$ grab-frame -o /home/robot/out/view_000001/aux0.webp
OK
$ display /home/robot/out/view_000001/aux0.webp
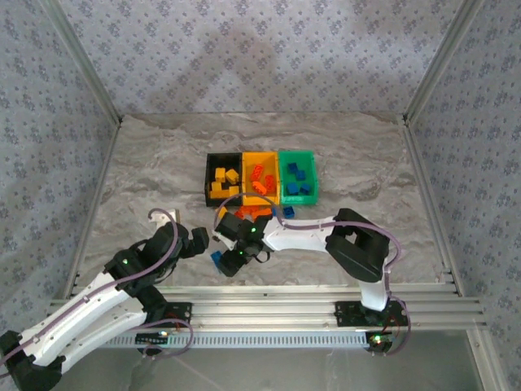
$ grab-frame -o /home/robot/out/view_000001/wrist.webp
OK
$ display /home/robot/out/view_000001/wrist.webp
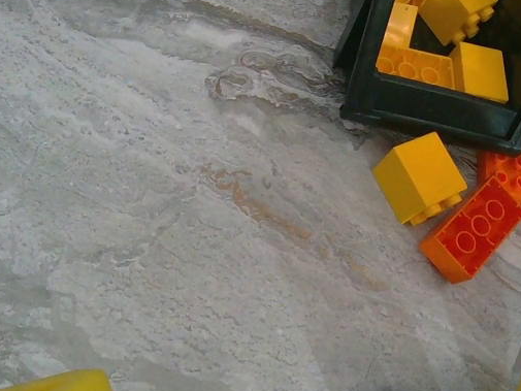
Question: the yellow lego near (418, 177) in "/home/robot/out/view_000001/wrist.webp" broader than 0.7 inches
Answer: yes

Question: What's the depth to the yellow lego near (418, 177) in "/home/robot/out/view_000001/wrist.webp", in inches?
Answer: approximately 8.8 inches

